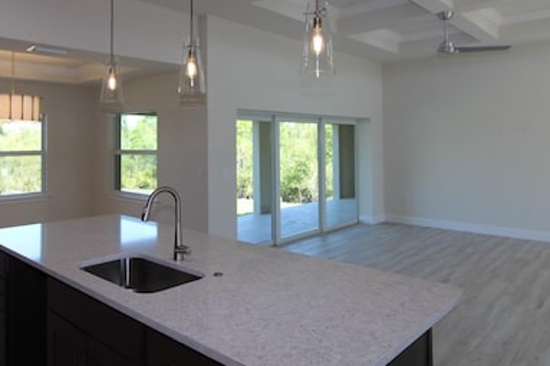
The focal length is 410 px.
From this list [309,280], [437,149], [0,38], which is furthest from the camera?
[437,149]

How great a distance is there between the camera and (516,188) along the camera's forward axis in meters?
6.64

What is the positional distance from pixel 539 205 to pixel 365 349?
249 inches

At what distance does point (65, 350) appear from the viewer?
81.1 inches

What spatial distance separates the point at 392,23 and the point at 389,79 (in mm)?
2648

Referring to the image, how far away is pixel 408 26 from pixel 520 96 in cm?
209

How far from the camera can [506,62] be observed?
6505mm

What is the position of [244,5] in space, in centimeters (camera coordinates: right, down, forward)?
(-33, -192, 427)

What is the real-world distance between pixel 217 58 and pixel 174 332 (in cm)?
385

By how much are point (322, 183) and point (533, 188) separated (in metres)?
3.14

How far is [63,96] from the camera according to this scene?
625 cm

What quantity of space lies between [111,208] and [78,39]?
3276 millimetres

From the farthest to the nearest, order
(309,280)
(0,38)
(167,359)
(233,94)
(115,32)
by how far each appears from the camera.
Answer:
(233,94) → (115,32) → (0,38) → (309,280) → (167,359)

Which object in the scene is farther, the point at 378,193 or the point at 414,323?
the point at 378,193

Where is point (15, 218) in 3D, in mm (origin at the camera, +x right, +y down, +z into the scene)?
(-3768, 505, 5893)

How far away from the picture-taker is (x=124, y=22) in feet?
13.2

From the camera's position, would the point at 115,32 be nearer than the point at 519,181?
Yes

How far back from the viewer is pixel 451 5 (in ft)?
14.5

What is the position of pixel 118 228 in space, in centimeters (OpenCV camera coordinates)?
(-116, 33, 304)

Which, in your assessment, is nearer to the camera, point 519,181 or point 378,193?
point 519,181

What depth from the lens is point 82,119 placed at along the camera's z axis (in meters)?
6.52

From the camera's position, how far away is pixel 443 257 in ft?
18.4

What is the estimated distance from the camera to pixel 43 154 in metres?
6.20
